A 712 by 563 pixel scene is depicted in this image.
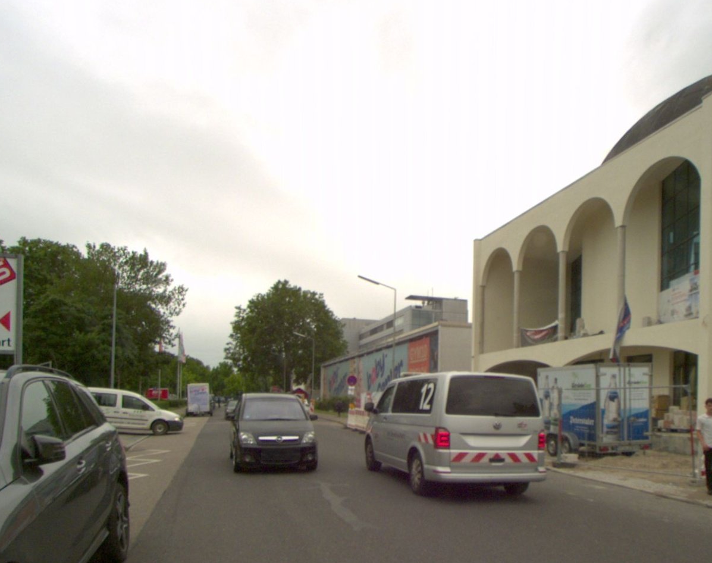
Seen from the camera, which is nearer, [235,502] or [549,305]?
[235,502]

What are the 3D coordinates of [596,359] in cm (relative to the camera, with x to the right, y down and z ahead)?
(1156, 366, 2490)

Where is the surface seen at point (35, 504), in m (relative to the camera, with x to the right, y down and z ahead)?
(-1.84, 1.29, 3.08)

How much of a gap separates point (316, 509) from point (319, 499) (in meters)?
0.76

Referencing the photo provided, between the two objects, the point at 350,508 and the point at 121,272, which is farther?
the point at 121,272

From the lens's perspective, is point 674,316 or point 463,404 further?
point 674,316

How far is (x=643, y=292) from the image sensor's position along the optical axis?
74.9ft

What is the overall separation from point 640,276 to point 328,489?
19509mm

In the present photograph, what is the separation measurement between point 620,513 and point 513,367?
26836 mm

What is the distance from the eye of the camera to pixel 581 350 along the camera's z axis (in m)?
23.6

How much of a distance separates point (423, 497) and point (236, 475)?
386cm

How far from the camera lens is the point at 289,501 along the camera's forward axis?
311 inches

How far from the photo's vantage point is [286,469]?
9940mm

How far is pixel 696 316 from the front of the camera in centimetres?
1902

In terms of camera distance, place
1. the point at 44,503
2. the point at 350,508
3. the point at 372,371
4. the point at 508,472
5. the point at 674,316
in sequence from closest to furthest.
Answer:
the point at 44,503
the point at 508,472
the point at 350,508
the point at 674,316
the point at 372,371

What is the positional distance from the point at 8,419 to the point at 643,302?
2420 centimetres

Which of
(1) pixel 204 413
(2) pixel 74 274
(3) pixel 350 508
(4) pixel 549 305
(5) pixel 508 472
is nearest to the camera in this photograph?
(5) pixel 508 472

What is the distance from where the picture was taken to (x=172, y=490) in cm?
938

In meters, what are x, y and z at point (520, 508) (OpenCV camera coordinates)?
(2.53, 3.42, 7.58)

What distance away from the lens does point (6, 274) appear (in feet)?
55.8

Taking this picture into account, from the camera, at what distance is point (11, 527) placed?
2.68 meters

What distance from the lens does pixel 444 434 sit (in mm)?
6918

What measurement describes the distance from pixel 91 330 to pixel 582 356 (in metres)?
48.1
